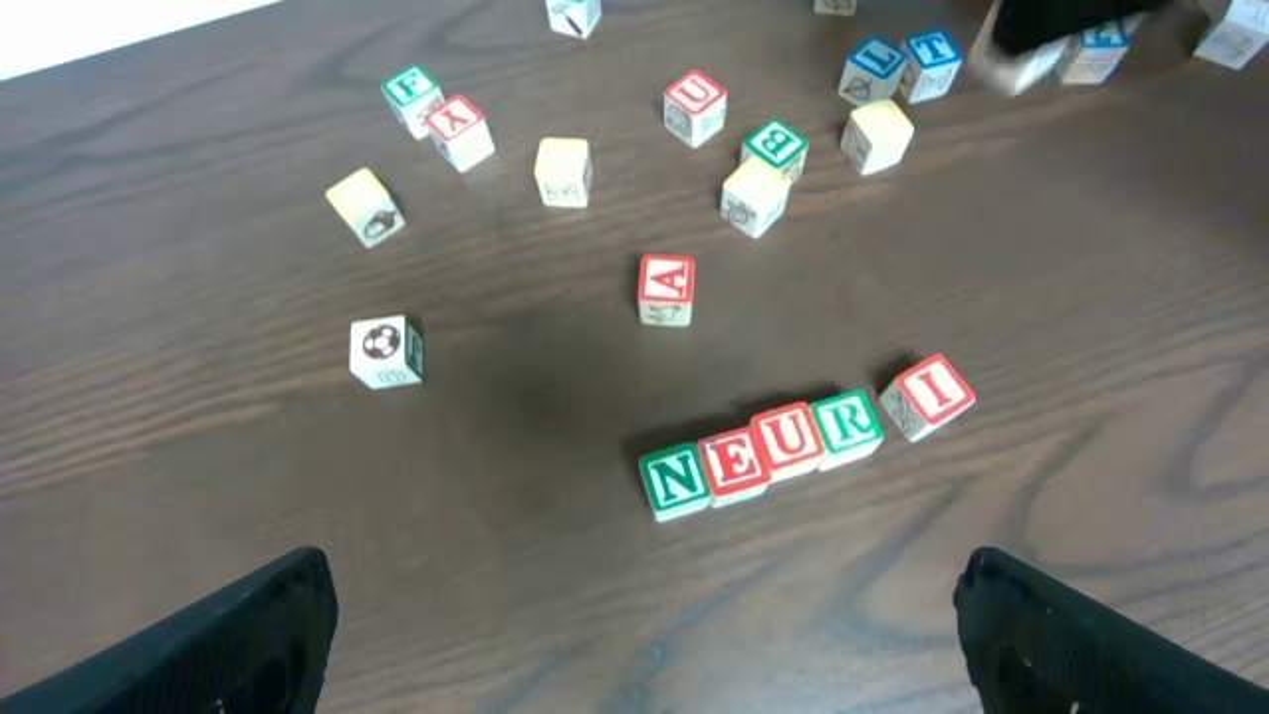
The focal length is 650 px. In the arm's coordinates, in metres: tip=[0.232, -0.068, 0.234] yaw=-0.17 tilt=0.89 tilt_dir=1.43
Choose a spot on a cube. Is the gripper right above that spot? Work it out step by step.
Cube: at (385, 346)
Going straight down, the gripper lands at: (653, 633)
Gap right in the picture ≈ -0.145 m
Gap up in the picture ≈ 0.142 m
Picture right, in the arm's axes = (cos(yaw), sin(yaw)) = (cos(-0.17), sin(-0.17)) = (0.986, -0.169)
Picture up, in the arm's axes = (-sin(yaw), cos(yaw)) = (0.169, 0.986)
Move = gap right × picture right + gap up × picture up = -0.145 × (0.986, -0.169) + 0.142 × (0.169, 0.986) = (-0.119, 0.165) m
Target = tip + move = (0.232, -0.068) + (-0.119, 0.165) = (0.113, 0.097) m
Length of the move = √((-0.119)² + 0.165²) = 0.203 m
Lined up (within 0.02 m)? 0.203 ≥ 0.02, so no
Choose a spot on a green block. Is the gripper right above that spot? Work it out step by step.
Green block: at (671, 469)
Going straight down, the gripper lands at: (653, 633)
Gap right in the picture ≈ 0.010 m
Gap up in the picture ≈ 0.075 m
Picture right, in the arm's axes = (cos(yaw), sin(yaw)) = (cos(-0.17), sin(-0.17)) = (0.986, -0.169)
Picture up, in the arm's axes = (-sin(yaw), cos(yaw)) = (0.169, 0.986)
Move = gap right × picture right + gap up × picture up = 0.010 × (0.986, -0.169) + 0.075 × (0.169, 0.986) = (0.023, 0.072) m
Target = tip + move = (0.232, -0.068) + (0.023, 0.072) = (0.255, 0.004) m
Length of the move = √(0.023² + 0.072²) = 0.076 m
Lined up (within 0.02 m)? 0.076 ≥ 0.02, so no
